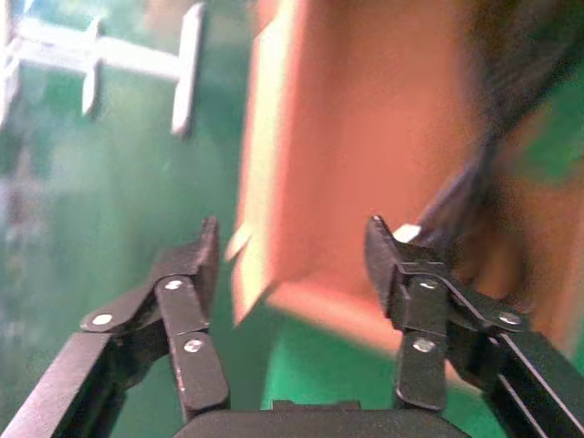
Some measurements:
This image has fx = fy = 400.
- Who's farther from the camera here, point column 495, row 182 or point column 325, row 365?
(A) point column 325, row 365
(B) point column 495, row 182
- A
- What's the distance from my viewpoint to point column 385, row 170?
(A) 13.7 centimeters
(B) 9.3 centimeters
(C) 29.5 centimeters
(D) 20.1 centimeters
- C
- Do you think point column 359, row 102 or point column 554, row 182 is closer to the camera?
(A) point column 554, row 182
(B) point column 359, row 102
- A
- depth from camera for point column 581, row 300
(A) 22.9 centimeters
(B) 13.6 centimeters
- A
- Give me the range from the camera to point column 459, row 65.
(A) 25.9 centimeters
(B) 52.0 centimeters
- A
